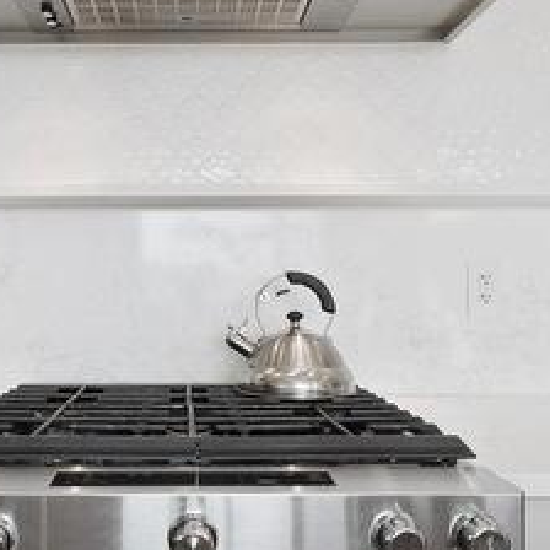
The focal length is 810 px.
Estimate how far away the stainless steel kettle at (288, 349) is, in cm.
157.4
